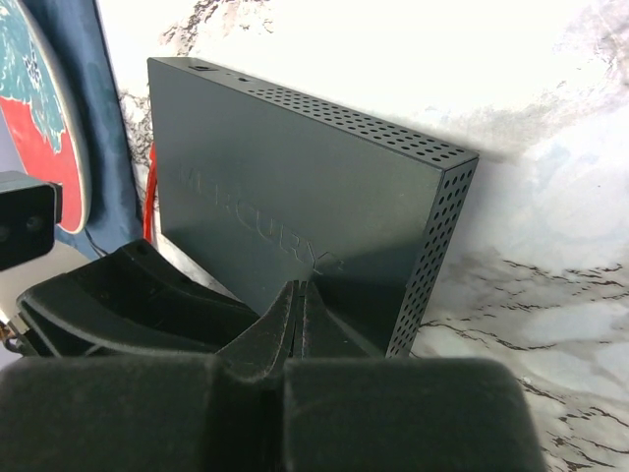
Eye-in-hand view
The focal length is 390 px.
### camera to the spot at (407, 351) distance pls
15.4 cm

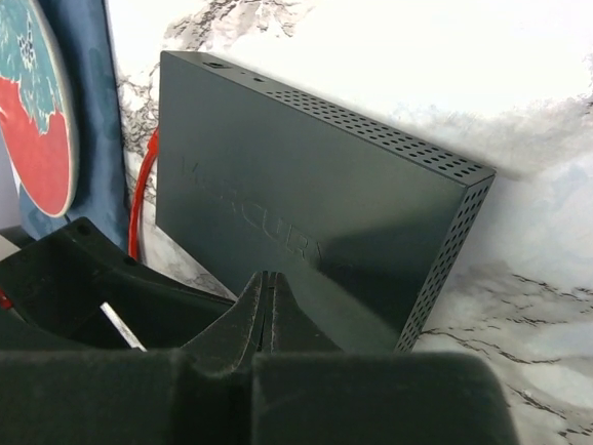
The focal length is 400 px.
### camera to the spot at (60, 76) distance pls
27.5 cm

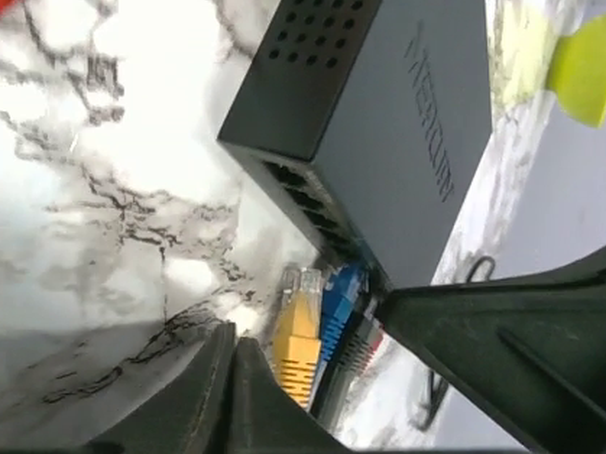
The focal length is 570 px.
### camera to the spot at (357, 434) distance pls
33.8 cm

